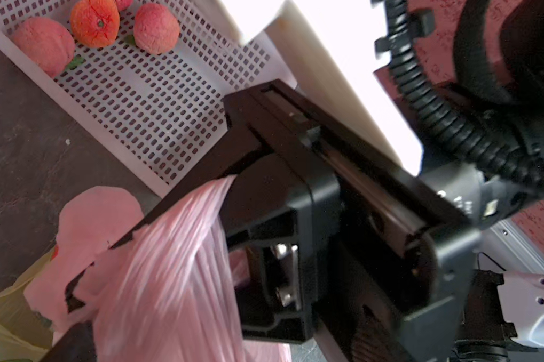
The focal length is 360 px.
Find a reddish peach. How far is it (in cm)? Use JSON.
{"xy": [156, 28], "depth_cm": 49.0}
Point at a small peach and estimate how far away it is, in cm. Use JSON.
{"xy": [95, 13], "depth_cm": 45.9}
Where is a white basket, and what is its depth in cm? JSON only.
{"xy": [145, 102], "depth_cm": 49.9}
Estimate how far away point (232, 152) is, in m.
0.123
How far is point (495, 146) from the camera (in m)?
0.116
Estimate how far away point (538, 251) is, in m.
0.658
